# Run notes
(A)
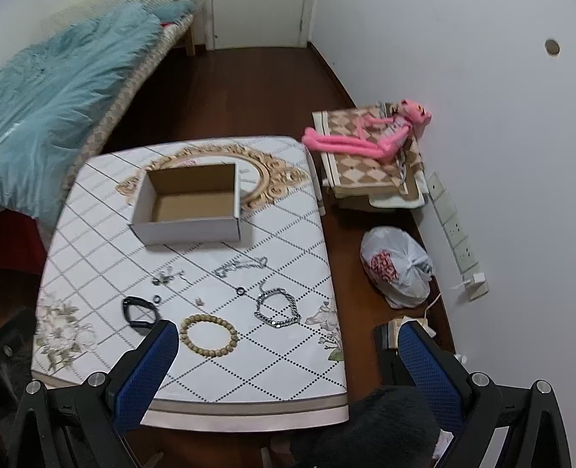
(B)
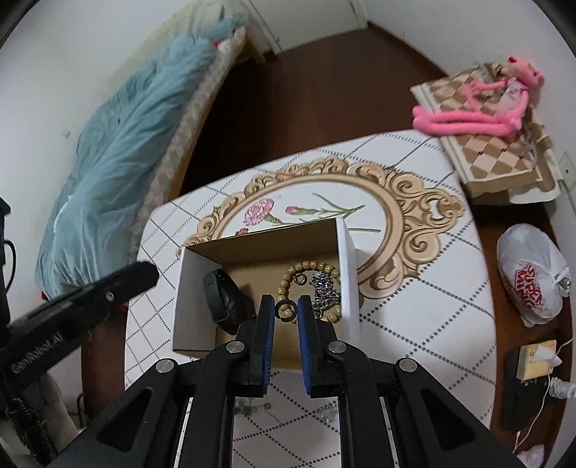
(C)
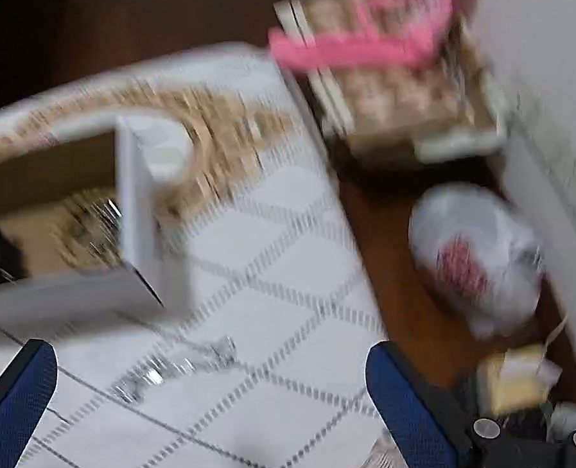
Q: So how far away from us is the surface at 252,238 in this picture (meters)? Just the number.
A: 0.292
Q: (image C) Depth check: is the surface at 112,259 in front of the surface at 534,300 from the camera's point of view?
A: yes
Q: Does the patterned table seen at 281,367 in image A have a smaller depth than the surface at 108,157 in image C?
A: no
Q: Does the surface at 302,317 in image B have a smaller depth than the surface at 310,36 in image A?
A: yes
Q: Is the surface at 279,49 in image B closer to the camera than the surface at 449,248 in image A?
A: no
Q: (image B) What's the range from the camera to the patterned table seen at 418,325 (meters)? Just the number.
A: 0.177
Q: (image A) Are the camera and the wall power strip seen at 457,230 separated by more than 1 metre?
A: no
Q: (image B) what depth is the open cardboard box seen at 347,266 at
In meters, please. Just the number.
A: 0.160
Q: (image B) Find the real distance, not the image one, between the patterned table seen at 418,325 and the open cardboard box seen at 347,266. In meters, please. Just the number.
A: 0.102
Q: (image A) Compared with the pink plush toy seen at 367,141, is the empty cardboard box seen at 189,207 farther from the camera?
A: no
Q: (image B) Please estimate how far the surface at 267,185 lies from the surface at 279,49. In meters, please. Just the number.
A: 2.130
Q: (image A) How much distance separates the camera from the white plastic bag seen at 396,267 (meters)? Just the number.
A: 0.734
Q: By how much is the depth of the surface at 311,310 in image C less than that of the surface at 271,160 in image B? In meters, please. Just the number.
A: 0.756
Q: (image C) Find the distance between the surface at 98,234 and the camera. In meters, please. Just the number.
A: 0.286
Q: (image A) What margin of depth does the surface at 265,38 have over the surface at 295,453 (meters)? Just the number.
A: 1.511
